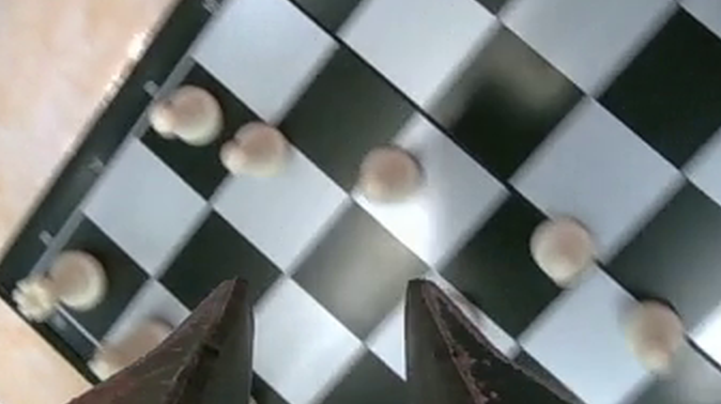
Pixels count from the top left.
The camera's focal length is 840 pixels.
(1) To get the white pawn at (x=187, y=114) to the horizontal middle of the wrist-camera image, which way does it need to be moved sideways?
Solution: right
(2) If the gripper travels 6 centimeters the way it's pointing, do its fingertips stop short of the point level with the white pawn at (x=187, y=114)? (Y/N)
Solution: Y
